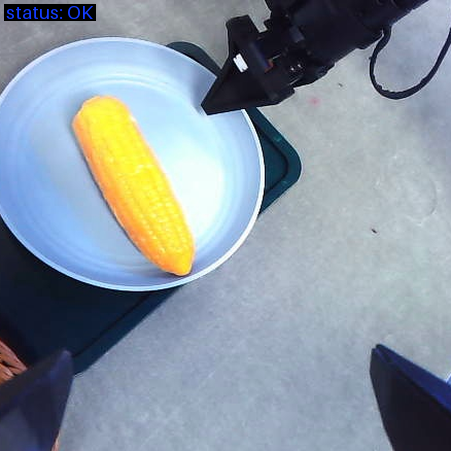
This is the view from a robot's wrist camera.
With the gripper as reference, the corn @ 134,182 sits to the left.
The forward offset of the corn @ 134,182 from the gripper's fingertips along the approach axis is 0.22 m.
